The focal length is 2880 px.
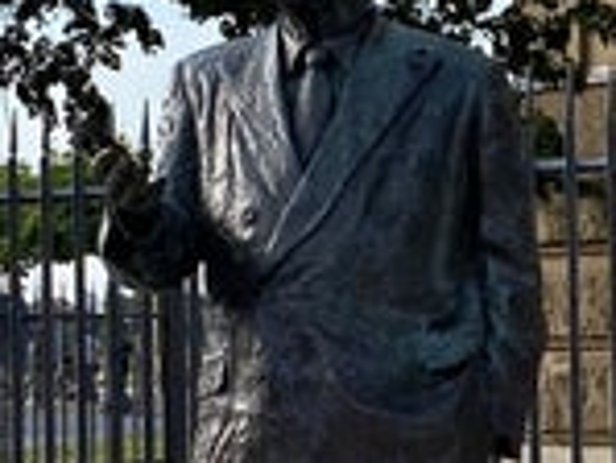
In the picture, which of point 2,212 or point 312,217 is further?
point 2,212

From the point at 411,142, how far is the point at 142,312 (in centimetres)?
501

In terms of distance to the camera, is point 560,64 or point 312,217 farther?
point 560,64

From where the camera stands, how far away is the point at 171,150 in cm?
477

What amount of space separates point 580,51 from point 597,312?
9.15ft

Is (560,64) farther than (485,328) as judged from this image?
Yes

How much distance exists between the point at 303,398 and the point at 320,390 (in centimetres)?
3

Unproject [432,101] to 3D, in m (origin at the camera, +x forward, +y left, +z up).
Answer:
(4.57, -0.20, 0.21)

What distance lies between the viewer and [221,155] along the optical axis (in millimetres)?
4665

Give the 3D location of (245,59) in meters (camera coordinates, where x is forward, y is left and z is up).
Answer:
(4.73, 0.10, 0.28)

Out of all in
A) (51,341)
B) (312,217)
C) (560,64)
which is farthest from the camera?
(560,64)

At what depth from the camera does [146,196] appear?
4.40 m

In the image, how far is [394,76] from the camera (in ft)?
15.0

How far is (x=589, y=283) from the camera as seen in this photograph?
16.4 metres

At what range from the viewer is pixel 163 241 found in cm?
452

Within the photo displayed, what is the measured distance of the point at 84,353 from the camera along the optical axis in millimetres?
9776

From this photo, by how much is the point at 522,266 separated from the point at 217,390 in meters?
0.53

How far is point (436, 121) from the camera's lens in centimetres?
457

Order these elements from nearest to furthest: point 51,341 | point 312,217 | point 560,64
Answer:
1. point 312,217
2. point 51,341
3. point 560,64

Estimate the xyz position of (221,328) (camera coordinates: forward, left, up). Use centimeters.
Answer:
(460, 14, -16)

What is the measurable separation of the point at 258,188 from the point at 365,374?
36cm

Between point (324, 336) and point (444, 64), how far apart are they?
1.66 feet

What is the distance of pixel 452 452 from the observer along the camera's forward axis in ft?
14.7
